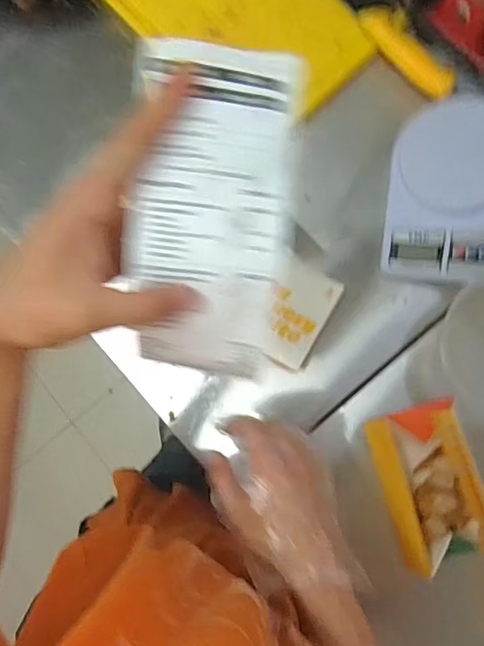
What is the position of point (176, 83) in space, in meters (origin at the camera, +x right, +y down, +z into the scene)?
(-0.033, -0.117, 0.270)

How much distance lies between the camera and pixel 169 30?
68.9cm

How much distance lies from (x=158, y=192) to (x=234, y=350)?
0.311 feet

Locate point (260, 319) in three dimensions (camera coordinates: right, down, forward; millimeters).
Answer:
(10, 0, 287)

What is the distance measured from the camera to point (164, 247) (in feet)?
0.89

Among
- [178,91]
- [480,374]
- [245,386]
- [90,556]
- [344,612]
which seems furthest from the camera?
[245,386]

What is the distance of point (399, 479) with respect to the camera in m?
0.53

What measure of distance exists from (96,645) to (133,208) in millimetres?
221

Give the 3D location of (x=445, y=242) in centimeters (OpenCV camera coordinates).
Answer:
(22.9, -8.7, 59.1)

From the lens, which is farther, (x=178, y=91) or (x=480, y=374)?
(x=480, y=374)

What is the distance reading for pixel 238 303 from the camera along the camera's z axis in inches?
11.01

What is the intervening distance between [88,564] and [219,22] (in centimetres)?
63.9

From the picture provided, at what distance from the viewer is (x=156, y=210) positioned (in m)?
0.27

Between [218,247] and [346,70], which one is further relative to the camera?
[346,70]

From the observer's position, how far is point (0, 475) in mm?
289

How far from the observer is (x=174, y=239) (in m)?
0.27

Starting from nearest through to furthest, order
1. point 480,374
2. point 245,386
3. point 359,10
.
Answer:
point 480,374 < point 359,10 < point 245,386

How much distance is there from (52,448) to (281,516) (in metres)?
1.23

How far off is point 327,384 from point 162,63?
53.9 cm

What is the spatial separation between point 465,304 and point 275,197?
1.245ft

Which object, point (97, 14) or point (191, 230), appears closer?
point (191, 230)

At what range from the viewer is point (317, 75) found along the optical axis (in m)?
0.66

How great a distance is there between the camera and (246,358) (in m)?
0.30
